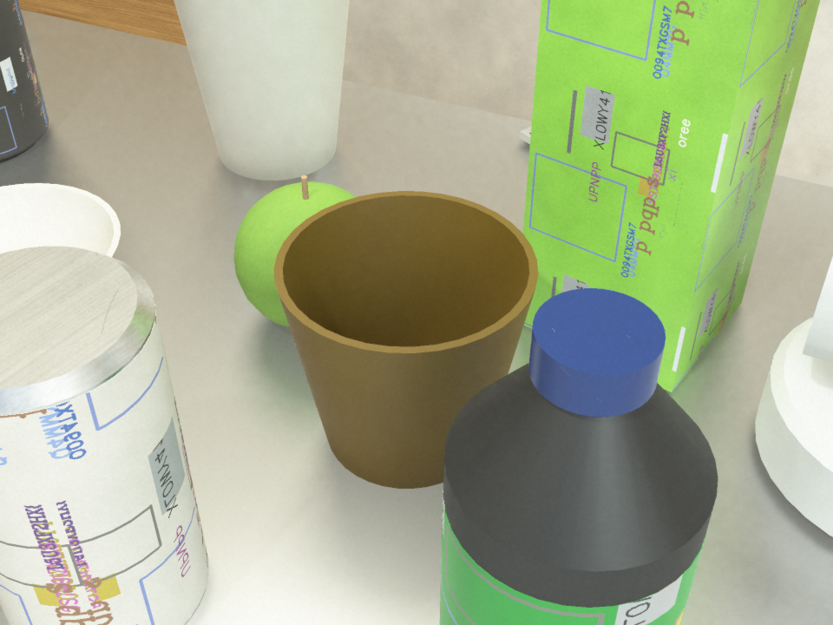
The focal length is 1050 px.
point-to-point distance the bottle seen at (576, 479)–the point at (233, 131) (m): 0.340
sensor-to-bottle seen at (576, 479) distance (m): 0.240
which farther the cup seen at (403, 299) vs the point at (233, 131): point at (233, 131)
